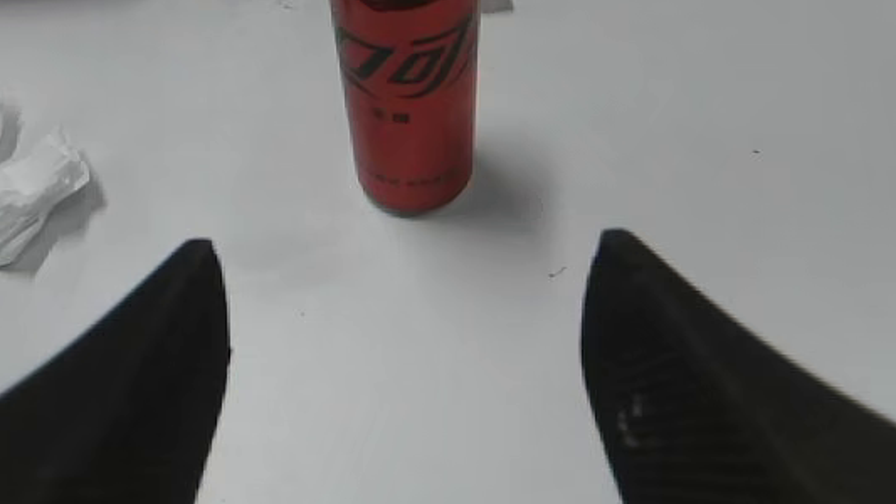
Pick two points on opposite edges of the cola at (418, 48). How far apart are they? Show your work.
Physical size ≈ 5.2 cm
Edge pixels: (337, 48), (476, 48)
Size in pixels = 476 − 337 = 139 px
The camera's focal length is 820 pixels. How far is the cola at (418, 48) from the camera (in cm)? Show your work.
Distance from the camera = focal length × physical size / size in pixels = 820 × 5.2 / 139 = 30.7 cm
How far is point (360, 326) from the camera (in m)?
0.35
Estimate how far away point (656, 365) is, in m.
0.09
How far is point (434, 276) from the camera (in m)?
0.36
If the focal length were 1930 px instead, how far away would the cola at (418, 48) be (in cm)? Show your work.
Distance from the camera = focal length × physical size / size in pixels = 1930 × 5.2 / 139 = 72.2 cm
